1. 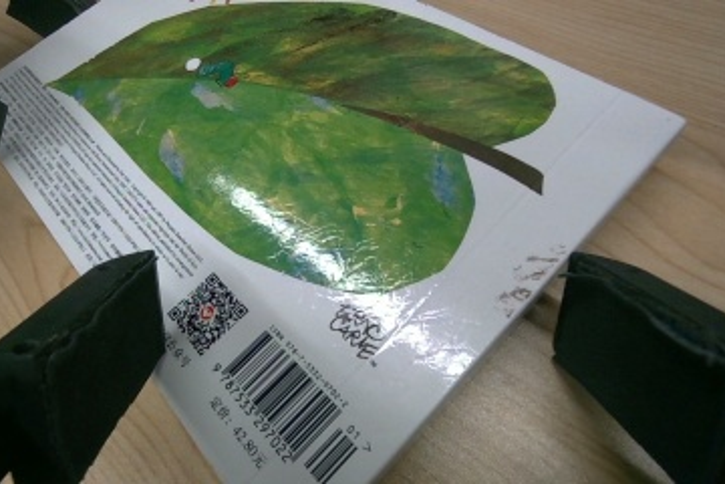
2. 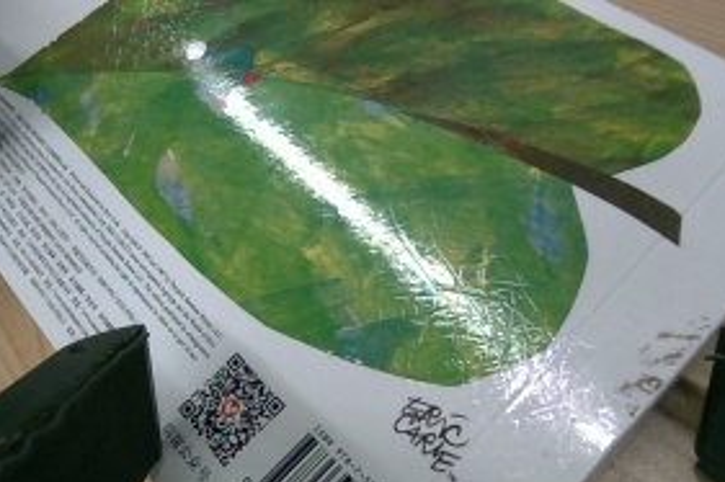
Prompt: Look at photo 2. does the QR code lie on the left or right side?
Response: Left.

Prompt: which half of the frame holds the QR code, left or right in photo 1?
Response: Left.

